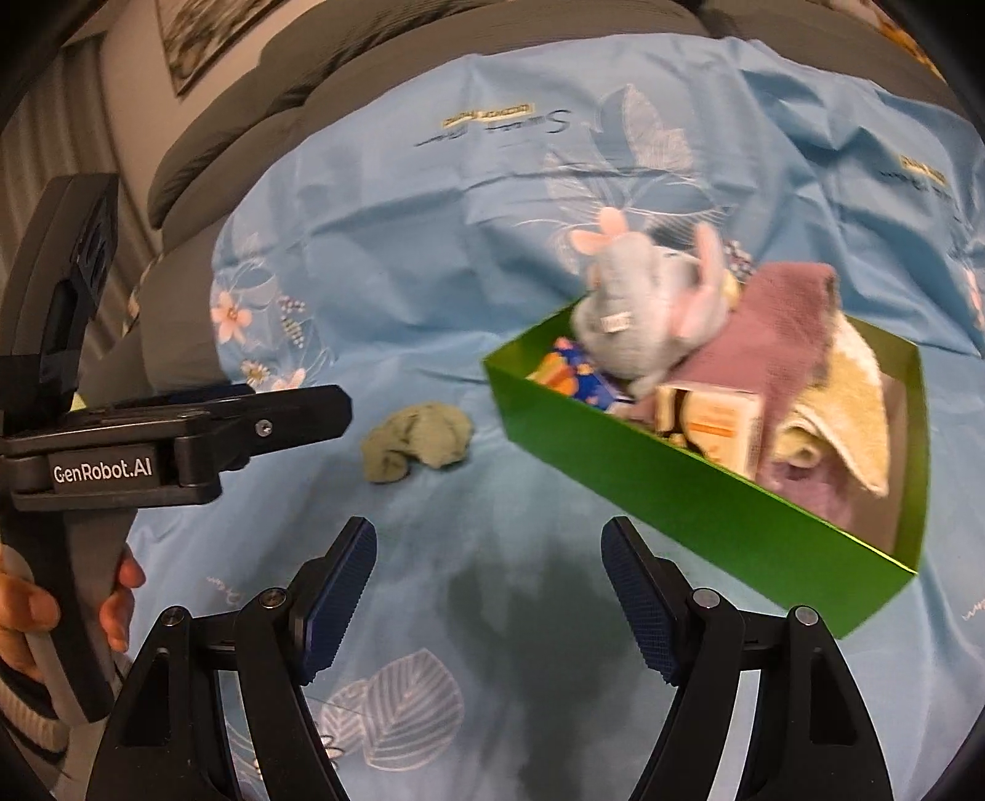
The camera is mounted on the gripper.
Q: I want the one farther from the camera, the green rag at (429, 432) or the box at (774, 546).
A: the green rag
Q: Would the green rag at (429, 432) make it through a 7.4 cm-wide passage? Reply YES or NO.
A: YES
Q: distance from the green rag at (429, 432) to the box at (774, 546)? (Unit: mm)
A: ~218 mm
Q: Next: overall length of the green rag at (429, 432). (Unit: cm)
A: ~8.8 cm
